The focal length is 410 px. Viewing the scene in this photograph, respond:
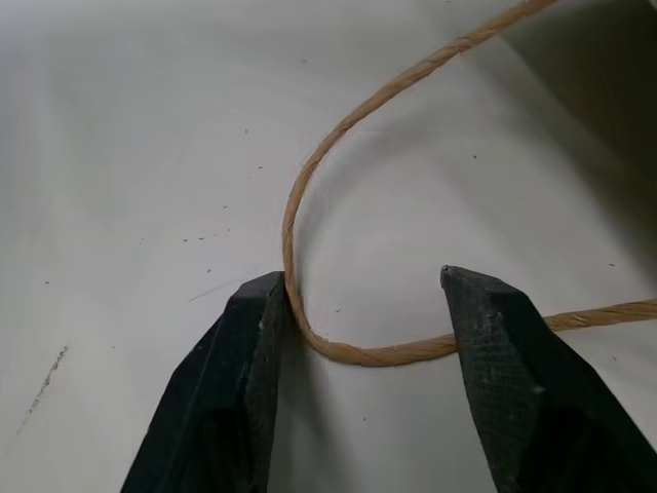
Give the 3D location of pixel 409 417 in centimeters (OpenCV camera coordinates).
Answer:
(1.9, 3.9, 9.1)

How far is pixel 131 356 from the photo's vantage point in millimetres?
102

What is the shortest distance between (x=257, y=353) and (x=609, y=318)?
8.7 cm

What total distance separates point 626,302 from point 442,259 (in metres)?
0.046

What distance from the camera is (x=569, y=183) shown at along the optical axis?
12.4cm

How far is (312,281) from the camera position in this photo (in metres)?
0.106

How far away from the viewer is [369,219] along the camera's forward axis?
0.116 meters

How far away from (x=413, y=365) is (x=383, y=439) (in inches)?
0.71

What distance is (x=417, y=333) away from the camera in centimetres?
9.9

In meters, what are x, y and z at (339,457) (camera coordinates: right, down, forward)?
(0.003, 0.047, 0.089)

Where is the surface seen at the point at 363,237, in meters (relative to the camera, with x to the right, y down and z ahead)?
(0.011, -0.002, 0.113)

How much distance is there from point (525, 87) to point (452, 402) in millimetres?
111

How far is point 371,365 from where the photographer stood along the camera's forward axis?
0.315ft

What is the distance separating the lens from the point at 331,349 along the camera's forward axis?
9.8 centimetres

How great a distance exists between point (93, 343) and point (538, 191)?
0.133 m

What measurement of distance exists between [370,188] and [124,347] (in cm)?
8.0

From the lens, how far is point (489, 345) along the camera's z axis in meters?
0.075

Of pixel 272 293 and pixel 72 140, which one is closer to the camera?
pixel 272 293

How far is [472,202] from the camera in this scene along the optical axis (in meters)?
0.120

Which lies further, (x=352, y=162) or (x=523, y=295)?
(x=352, y=162)
